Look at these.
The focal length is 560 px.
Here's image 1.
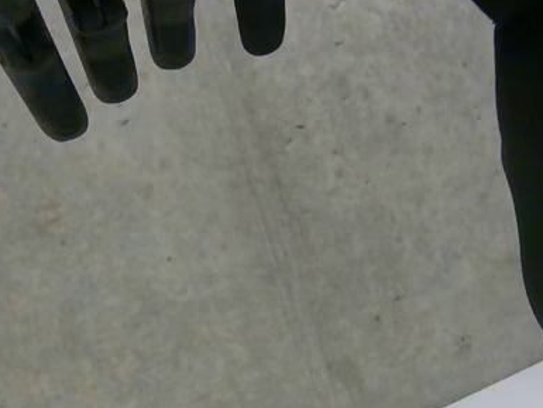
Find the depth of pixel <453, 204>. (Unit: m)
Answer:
0.774
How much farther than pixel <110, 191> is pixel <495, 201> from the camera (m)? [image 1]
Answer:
0.132
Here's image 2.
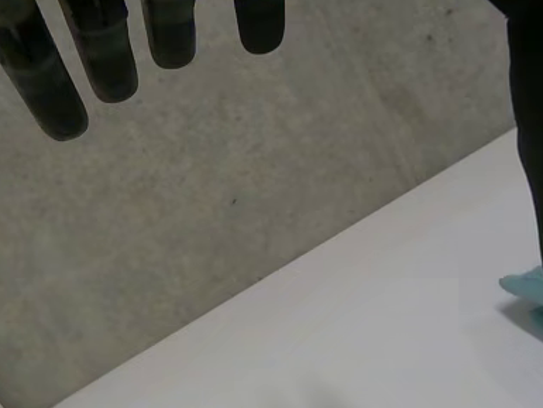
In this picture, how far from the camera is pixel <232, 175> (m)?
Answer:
0.665
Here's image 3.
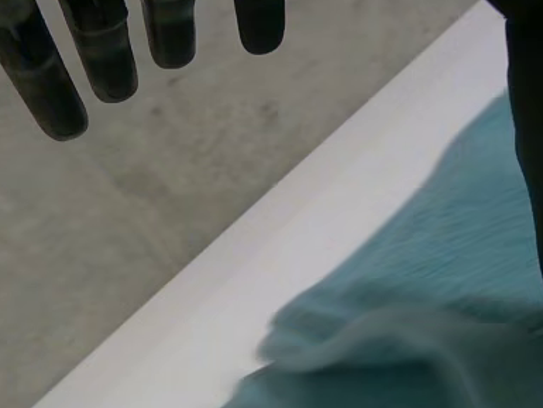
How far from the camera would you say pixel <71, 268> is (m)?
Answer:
0.576
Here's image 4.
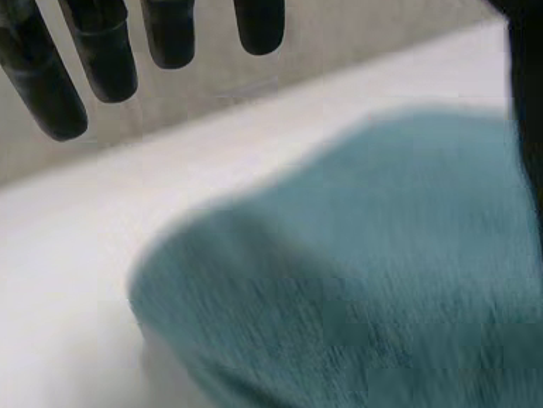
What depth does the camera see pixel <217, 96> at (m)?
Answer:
0.698
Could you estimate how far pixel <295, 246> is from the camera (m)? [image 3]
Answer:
0.483
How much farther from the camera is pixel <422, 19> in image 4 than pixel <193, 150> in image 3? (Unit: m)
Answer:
0.159
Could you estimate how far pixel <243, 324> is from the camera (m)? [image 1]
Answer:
0.685
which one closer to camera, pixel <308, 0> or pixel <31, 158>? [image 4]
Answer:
pixel <31, 158>
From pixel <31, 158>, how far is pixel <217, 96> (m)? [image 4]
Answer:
0.228
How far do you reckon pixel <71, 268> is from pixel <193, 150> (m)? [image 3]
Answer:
0.189
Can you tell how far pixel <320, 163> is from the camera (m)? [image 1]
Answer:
0.730
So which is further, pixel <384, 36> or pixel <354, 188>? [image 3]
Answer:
pixel <384, 36>
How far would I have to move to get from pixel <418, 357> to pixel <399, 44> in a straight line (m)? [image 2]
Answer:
0.440
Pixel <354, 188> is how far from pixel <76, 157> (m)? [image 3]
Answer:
0.292
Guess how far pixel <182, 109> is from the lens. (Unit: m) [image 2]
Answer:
0.647
